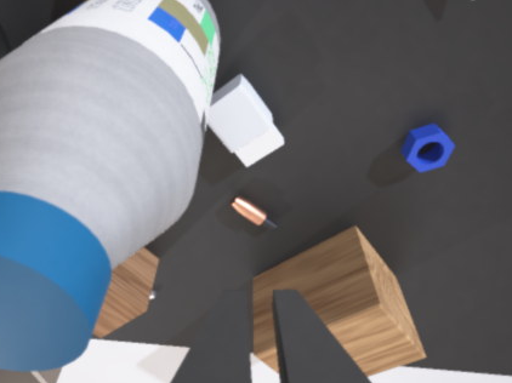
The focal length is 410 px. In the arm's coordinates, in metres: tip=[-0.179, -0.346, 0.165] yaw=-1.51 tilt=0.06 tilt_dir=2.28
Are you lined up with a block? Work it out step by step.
Block: pixel (342, 303)
Going straight down, the gripper lands at: (254, 145)
Offset right in the picture: about 0.048 m
Offset up in the picture: about -0.069 m
Picture right, in the arm's axes = (cos(yaw), sin(yaw)) = (cos(-1.51), sin(-1.51)) = (0.061, -0.998)
Picture up, in the arm's axes = (-sin(yaw), cos(yaw)) = (0.998, 0.061)
Move = offset right * picture right + offset up * picture up = 0.048 * (0.061, -0.998) + (-0.069) * (0.998, 0.061) = (-0.066, -0.052) m
Target = tip + move = (-0.179, -0.346) + (-0.066, -0.052) = (-0.245, -0.398) m
Distance to move = sqrt((-0.066)^2 + (-0.052)^2) = 0.084 m
Lined up (within 0.02 m)? 0.084 >= 0.02, so no
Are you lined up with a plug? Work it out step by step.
Plug: pixel (243, 121)
Going straight down, the gripper lands at: (254, 145)
Offset right in the picture: about -0.005 m
Offset up in the picture: about 0.013 m
Picture right, in the arm's axes = (cos(yaw), sin(yaw)) = (cos(-1.51), sin(-1.51)) = (0.061, -0.998)
Picture up, in the arm's axes = (-sin(yaw), cos(yaw)) = (0.998, 0.061)
Move = offset right * picture right + offset up * picture up = -0.005 * (0.061, -0.998) + 0.013 * (0.998, 0.061) = (0.013, 0.006) m
Target = tip + move = (-0.179, -0.346) + (0.013, 0.006) = (-0.166, -0.340) m
Distance to move = sqrt(0.013^2 + 0.006^2) = 0.014 m
Lined up (within 0.02 m)? 0.014 < 0.02, so yes
